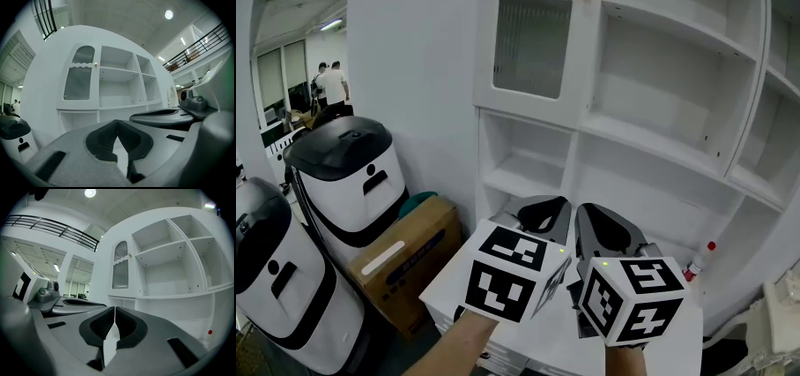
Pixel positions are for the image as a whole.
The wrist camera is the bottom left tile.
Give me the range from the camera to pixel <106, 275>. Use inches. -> I'd estimate 43.7 in.
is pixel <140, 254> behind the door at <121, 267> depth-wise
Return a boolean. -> False
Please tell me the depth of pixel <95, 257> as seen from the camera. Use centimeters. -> Roughly 195.0 cm from the viewpoint.
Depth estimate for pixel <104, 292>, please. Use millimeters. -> Maybe 1026 mm.
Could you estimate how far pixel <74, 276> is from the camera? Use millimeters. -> The camera is 3695 mm from pixel <74, 276>.
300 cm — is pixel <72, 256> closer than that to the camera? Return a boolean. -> True
